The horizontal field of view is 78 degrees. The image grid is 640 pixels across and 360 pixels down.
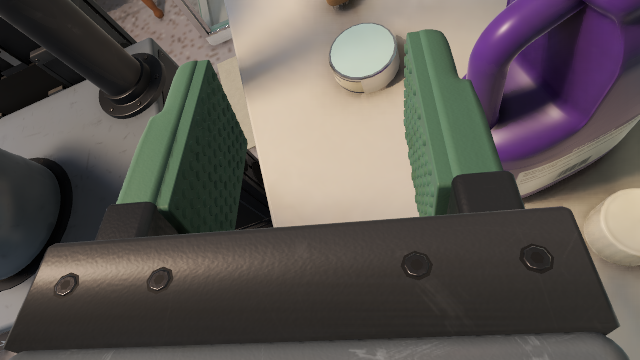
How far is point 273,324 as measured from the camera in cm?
6.1

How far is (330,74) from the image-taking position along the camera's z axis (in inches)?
19.45

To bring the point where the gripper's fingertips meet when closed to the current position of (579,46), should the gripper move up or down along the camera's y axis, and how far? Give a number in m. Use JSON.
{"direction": "up", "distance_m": 0.047}

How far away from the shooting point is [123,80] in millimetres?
444

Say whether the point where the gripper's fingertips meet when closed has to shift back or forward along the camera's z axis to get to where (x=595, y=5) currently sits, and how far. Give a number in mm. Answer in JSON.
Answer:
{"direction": "forward", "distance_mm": 61}

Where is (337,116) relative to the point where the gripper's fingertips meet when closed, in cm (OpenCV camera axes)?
(2.2, -4.7, 34.1)

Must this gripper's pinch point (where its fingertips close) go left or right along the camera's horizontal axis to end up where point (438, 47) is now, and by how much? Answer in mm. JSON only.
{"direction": "right", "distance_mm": 32}

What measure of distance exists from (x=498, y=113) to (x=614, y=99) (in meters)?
0.067

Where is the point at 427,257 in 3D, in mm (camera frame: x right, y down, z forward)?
(17, 12, 63)

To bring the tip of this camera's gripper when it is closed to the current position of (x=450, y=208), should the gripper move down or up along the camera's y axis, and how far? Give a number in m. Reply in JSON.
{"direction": "down", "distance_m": 0.033}

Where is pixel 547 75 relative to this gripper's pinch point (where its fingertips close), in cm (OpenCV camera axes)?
(15.2, -4.2, 13.5)

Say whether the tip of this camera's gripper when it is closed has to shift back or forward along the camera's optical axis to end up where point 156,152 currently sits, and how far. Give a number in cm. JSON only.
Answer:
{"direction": "back", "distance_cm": 3.3}

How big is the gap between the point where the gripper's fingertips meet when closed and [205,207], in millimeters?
51

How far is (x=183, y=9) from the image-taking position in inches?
62.38

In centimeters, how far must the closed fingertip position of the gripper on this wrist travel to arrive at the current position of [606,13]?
16.1

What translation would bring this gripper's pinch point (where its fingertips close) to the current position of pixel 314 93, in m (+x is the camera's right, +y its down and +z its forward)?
(-0.005, -0.079, 0.362)

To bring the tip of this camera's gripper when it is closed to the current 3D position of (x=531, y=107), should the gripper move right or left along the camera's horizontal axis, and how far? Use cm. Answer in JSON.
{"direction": "right", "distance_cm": 14.7}

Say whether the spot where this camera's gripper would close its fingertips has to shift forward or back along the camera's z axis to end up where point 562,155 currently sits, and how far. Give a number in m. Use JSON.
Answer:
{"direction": "forward", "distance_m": 0.168}

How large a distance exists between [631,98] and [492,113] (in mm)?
82

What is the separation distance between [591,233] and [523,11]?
22.8 centimetres
